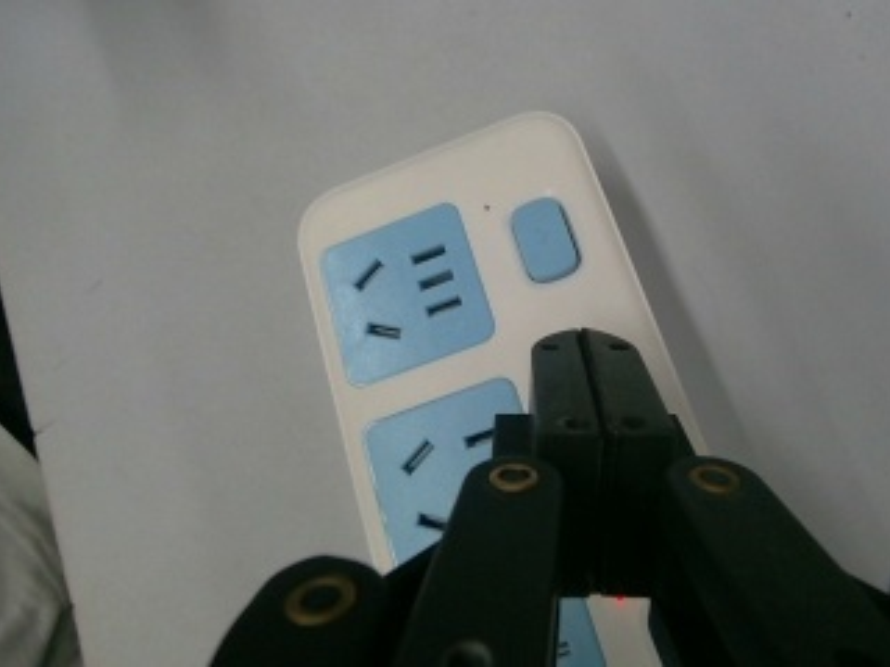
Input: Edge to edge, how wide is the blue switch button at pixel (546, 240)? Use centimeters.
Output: A grasp on the blue switch button at pixel (546, 240) requires a jaw opening of about 1.2 centimeters.
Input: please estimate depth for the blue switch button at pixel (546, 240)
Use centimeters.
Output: The camera sees the blue switch button at pixel (546, 240) at a depth of 12.9 centimeters.
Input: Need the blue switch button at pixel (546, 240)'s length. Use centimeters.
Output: The estimate for the length of the blue switch button at pixel (546, 240) is 1.8 centimeters.
